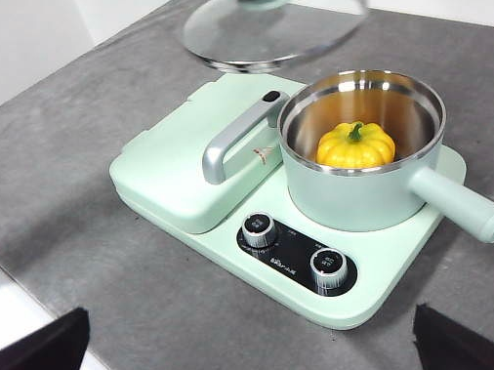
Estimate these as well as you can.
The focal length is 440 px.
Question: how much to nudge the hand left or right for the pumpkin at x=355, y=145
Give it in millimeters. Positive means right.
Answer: 107

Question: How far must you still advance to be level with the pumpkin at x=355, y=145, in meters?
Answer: 0.340

